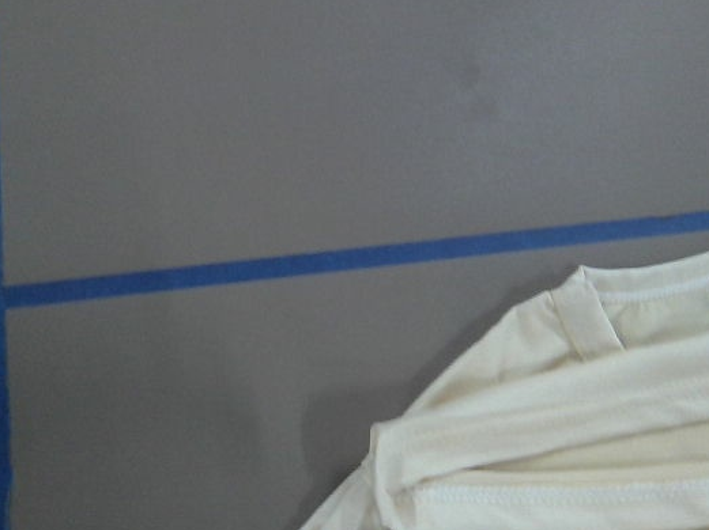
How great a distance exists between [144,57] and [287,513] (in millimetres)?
208

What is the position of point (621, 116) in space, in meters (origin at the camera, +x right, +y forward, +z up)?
(0.131, 0.319, 0.073)

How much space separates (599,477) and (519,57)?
0.20 meters

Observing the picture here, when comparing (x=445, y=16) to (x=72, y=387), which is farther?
(x=445, y=16)

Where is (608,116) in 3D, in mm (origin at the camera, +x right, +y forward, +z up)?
(125, 318, 73)

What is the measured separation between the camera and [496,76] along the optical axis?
313 millimetres

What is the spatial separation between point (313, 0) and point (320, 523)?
0.24 m

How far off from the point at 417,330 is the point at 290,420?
0.07 metres

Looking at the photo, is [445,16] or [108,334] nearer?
[108,334]

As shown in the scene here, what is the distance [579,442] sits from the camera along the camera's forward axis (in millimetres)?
270

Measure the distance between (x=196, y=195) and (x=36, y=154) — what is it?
0.07 meters

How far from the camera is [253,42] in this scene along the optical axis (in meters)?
0.30

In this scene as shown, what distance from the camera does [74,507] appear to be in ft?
0.80

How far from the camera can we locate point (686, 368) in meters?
0.28

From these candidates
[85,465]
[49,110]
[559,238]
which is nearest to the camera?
[85,465]

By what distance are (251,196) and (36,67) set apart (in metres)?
0.11

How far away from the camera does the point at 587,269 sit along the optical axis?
29.6 centimetres

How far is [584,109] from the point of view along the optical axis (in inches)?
12.47

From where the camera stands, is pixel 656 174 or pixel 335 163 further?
pixel 656 174

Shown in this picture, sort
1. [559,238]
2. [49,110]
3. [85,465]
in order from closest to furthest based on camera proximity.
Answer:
[85,465], [49,110], [559,238]

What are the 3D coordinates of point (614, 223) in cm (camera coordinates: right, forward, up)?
(12.3, 30.5, 2.0)

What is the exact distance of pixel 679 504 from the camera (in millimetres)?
268

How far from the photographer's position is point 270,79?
0.29 meters
